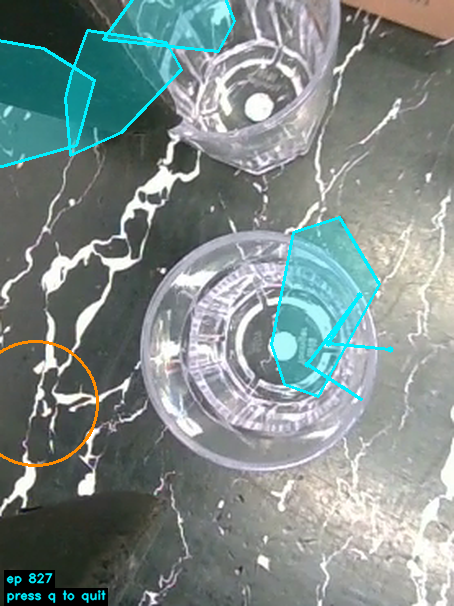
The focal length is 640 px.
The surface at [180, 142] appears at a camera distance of 32 cm.
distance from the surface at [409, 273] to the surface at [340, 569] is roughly 14 cm
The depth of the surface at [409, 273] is 30 cm.
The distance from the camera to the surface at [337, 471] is 30 cm.
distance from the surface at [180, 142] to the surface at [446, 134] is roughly 13 cm
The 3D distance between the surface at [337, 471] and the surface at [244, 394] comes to 6 cm.
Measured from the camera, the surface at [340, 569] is 30 cm away.
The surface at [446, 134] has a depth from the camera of 30 cm.
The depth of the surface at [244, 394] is 31 cm.
